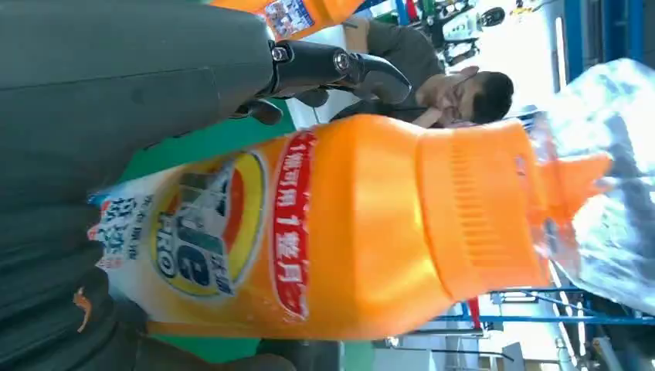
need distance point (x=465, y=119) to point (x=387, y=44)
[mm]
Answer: 406mm.
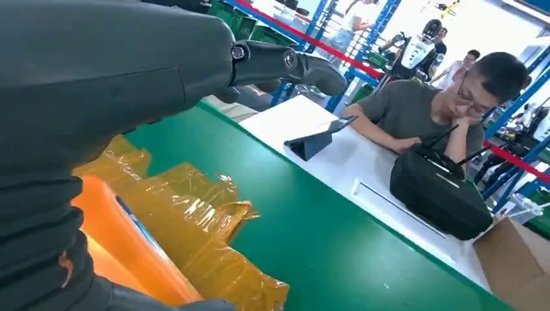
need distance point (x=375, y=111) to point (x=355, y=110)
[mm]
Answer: 86mm.
